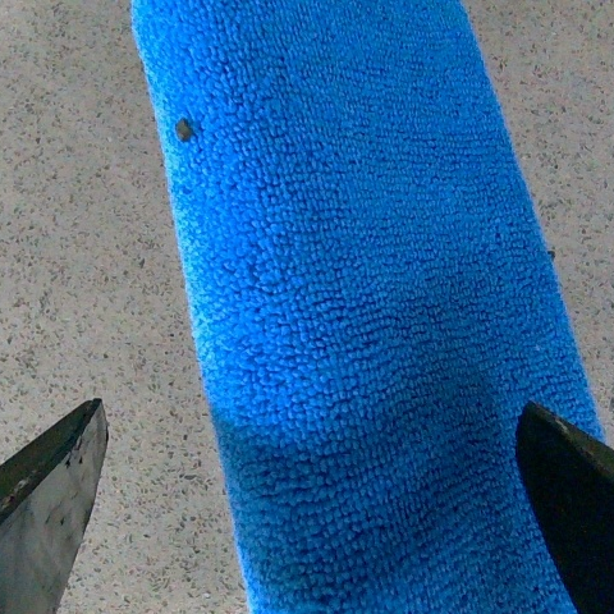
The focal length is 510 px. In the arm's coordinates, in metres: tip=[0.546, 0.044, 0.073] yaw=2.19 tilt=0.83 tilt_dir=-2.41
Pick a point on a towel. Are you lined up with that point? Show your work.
Towel: at (362, 294)
Going straight down, the gripper lands at: (304, 422)
Offset right in the image ≈ 0.012 m
Offset up in the image ≈ 0.023 m
Image right, in the arm's axes = (cos(yaw), sin(yaw)) = (cos(2.19), sin(2.19)) = (-0.580, 0.814)
Image up, in the arm's axes = (-sin(yaw), cos(yaw)) = (-0.814, -0.580)
Move = offset right × image right + offset up × image up = 0.012 × (-0.580, 0.814) + 0.023 × (-0.814, -0.580) = (-0.026, -0.004) m
Target = tip + move = (0.546, 0.044) + (-0.026, -0.004) = (0.520, 0.040) m
Length of the move = √((-0.026)² + (-0.004)²) = 0.026 m
Lined up (within 0.02 m)? 0.026 ≥ 0.02, so no
